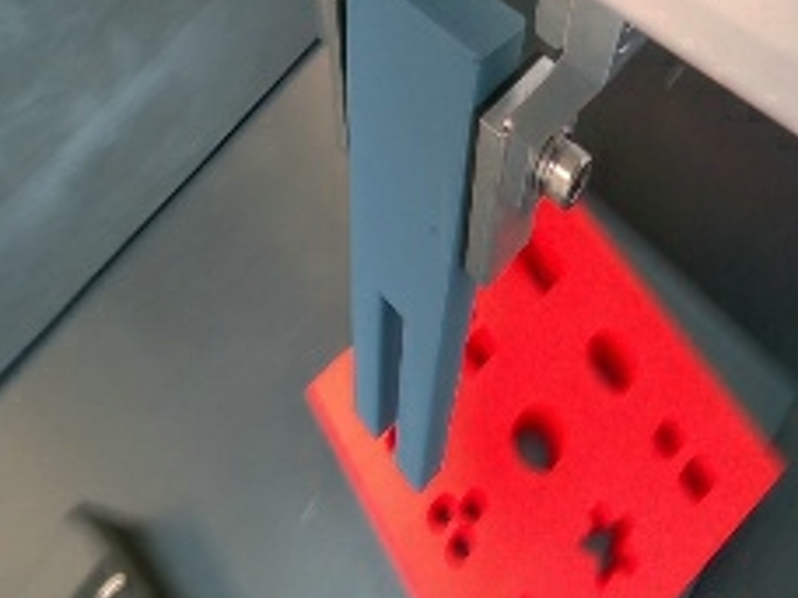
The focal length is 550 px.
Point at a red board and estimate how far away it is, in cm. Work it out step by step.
Pixel: (582, 414)
Endpoints: (405, 579), (694, 357)
Size in pixels = sqrt((694 - 405)^2 + (579 - 357)^2) = 364 px
Actual size ≈ 23.0 cm
Distance from the camera = focal length * actual size / size in pixels = 550 * 23.0 / 364 = 34.8 cm
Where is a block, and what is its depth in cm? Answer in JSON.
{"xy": [428, 47], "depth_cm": 10.9}
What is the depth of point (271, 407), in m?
0.45
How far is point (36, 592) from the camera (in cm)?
42.3
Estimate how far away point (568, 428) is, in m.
0.38
